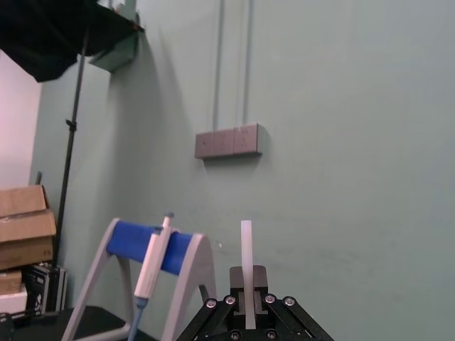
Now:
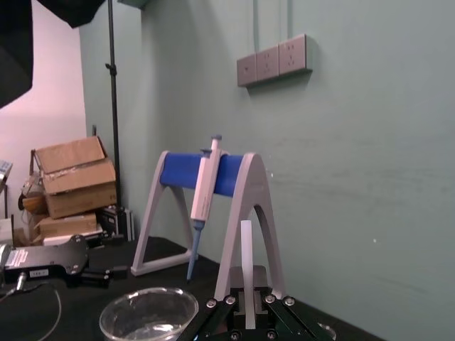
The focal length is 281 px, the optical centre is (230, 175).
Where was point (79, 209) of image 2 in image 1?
[4, 265]
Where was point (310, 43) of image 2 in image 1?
[261, 131]
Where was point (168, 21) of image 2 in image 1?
[135, 88]
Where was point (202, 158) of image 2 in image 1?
[153, 235]
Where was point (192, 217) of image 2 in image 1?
[136, 293]
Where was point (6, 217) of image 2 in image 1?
out of view
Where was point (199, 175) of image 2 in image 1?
[148, 251]
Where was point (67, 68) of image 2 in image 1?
[21, 112]
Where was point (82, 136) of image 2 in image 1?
[24, 184]
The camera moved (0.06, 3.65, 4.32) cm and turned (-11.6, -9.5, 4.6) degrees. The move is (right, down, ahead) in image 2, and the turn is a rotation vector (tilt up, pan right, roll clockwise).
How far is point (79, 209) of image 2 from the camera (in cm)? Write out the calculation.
In image 1: (4, 265)
Lens distortion: small
Without the rotation = (4, 265) rotated by (11.6, 9.5, -4.6) degrees = (84, 213)
Disparity in x = 84 - 79 = 5 px, too small to triangulate
Estimated depth ≈ 174.6 cm
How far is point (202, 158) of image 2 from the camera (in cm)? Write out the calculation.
In image 1: (153, 235)
Lens distortion: small
Without the rotation = (153, 235) rotated by (11.6, 9.5, -4.6) degrees = (205, 180)
Disparity in y = 180 - 158 = 22 px
Pixels from centre = 180 - 175 = 5 px
Depth = (focal length × move down - pixels from centre × move ahead) / disparity = (281 × 3.65 - 5 × 4.32) / 22 = (1025.65 - 21.6) / 22 = 1004.05 / 22 = 45.6 cm
